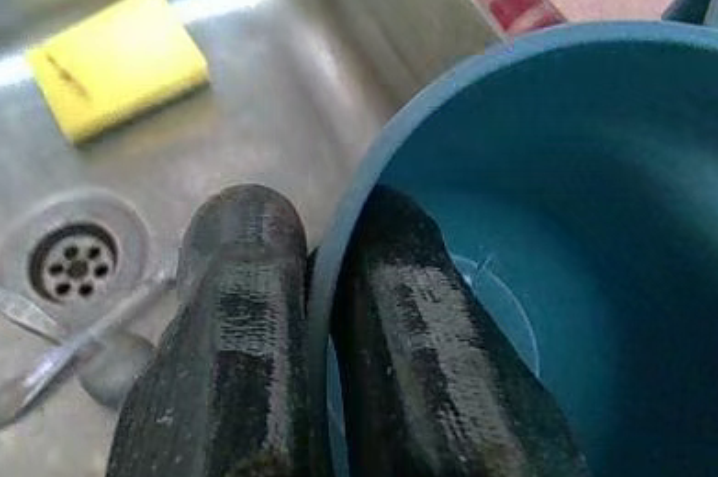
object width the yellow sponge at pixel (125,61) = 9.2cm.
